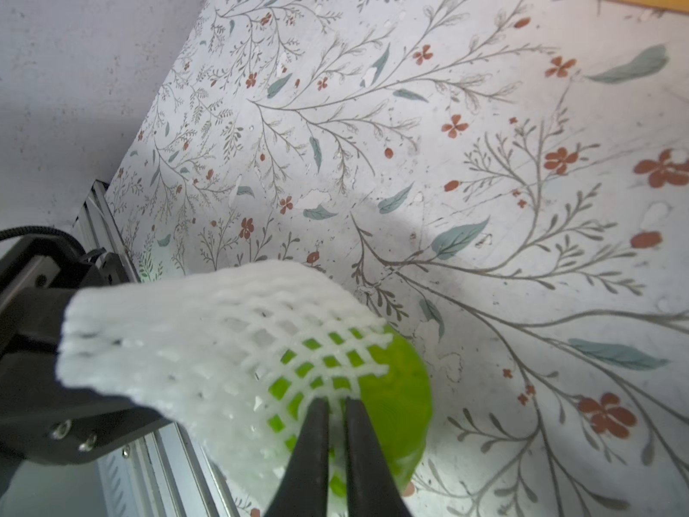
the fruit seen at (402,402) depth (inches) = 4.0
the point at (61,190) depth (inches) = 18.8
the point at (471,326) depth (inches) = 5.8
